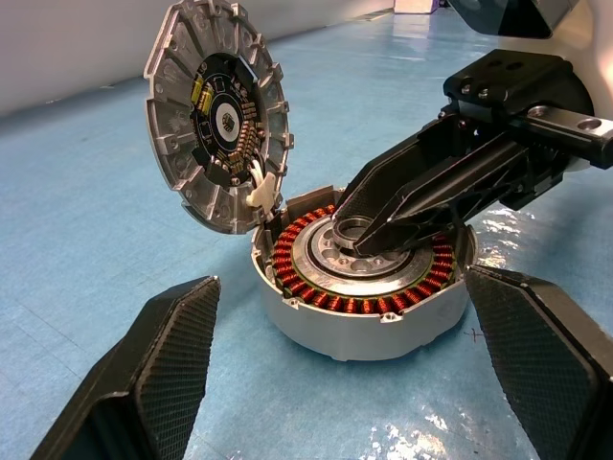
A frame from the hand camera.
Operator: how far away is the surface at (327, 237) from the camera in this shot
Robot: about 173 mm
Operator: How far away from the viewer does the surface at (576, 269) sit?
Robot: about 200 mm
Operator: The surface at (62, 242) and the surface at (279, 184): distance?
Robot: about 144 mm
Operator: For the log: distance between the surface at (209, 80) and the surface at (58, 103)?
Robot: about 450 mm
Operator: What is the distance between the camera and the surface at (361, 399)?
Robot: about 144 mm
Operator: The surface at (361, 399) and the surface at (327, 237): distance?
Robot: about 69 mm
